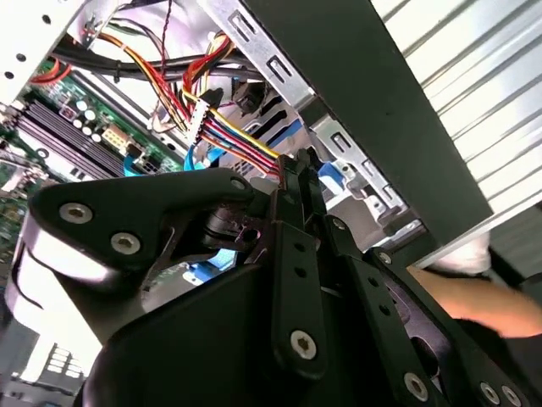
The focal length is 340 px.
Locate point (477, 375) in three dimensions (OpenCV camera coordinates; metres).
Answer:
(0.051, 0.043, 0.082)

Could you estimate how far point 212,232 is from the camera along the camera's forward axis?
0.109 m

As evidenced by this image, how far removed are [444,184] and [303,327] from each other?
148 millimetres

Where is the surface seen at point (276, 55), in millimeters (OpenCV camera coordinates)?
(3, -60, 137)

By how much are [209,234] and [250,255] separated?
1.5cm

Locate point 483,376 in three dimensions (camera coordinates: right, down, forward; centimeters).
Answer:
(5.3, 4.3, 8.2)

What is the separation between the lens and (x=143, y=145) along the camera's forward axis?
319mm

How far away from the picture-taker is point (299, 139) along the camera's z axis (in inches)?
7.97

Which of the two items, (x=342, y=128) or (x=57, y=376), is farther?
(x=57, y=376)

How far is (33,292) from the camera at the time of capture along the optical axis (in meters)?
0.072

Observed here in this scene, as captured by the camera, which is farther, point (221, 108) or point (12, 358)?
point (12, 358)

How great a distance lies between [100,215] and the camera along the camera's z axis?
73 millimetres

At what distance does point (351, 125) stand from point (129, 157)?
0.220 m

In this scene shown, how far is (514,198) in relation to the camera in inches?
16.98

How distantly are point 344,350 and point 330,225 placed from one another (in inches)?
2.12

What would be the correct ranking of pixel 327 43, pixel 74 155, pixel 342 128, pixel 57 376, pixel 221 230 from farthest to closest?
pixel 57 376
pixel 74 155
pixel 342 128
pixel 327 43
pixel 221 230

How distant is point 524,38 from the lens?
0.313m

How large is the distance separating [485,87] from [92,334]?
1.316ft

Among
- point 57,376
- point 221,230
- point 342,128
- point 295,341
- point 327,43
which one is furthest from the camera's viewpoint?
point 57,376

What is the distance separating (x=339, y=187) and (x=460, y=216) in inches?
2.99

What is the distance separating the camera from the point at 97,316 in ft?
0.214

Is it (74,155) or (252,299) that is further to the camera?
(74,155)

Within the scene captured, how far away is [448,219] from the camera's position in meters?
0.197
